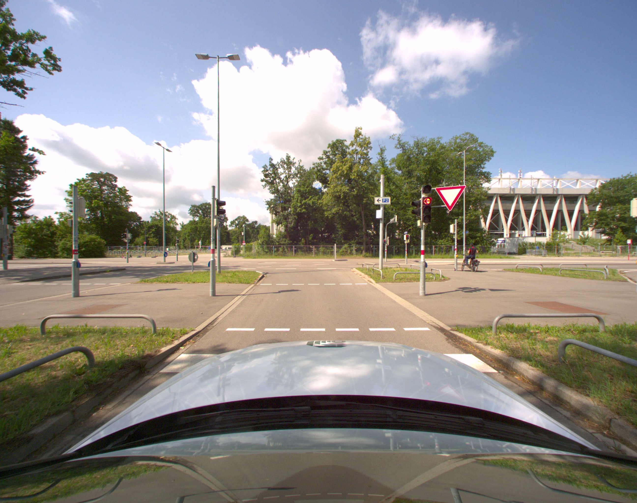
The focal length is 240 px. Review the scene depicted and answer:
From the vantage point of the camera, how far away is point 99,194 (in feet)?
195

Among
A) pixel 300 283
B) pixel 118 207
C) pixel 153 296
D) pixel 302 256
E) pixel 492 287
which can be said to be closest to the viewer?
pixel 153 296

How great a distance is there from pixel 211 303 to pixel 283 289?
289 cm

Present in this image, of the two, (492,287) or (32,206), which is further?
(32,206)

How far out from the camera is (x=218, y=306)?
6.35m

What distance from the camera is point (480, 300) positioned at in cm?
679

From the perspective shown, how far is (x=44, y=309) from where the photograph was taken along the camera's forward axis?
238 inches

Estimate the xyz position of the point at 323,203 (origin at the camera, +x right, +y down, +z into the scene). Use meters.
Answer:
(0.16, -8.32, 42.75)

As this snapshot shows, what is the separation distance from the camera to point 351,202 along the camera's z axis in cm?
4034

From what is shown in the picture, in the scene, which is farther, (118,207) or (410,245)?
(118,207)

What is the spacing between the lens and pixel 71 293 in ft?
27.3

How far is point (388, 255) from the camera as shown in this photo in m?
41.5

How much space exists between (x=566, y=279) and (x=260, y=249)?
39452 millimetres

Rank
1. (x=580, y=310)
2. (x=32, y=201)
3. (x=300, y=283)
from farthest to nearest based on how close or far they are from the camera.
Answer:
(x=32, y=201)
(x=300, y=283)
(x=580, y=310)

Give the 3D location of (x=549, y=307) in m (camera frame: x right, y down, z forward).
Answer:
(5.72, 1.42, 6.01)

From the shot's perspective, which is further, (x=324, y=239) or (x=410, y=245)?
(x=324, y=239)

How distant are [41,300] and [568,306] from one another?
14.9 meters

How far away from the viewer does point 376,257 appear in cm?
3877

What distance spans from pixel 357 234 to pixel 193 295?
3774cm

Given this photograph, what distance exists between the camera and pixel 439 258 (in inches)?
1467

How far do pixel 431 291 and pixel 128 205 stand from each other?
84426mm

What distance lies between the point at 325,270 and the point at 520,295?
10.6 meters

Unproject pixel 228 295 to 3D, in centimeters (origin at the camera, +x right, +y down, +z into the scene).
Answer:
(-311, 146, 783)
